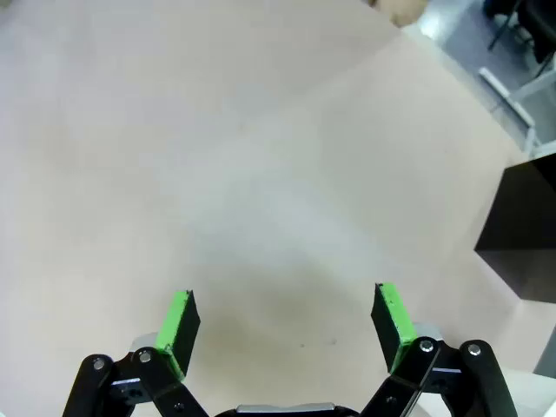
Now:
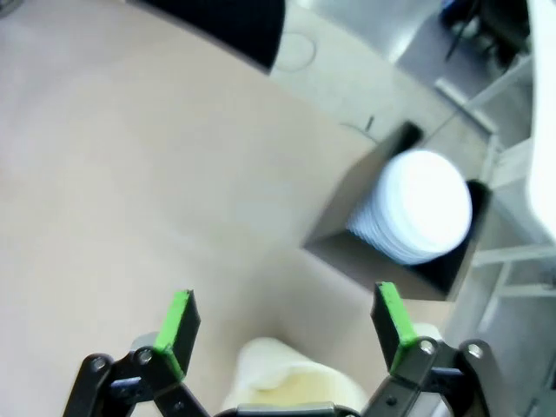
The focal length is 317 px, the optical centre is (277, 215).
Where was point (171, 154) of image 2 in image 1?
[341, 126]
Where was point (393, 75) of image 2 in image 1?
[441, 57]
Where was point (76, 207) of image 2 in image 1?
[199, 189]
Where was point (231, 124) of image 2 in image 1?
[405, 100]
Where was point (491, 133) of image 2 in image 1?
[529, 126]
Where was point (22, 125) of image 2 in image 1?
[95, 66]
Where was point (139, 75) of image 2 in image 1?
[283, 18]
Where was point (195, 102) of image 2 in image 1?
[362, 66]
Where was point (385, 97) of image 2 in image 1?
[434, 80]
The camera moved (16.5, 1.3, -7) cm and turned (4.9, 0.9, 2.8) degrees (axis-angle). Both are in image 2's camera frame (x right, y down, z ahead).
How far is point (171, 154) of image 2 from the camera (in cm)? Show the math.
Match in image 1: (341, 126)
Lens distortion: too large to triangulate
Estimated depth ≈ 33.7 cm
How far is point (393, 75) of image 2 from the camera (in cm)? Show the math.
Match in image 1: (441, 57)
Lens distortion: too large to triangulate
Estimated depth ≈ 142.3 cm
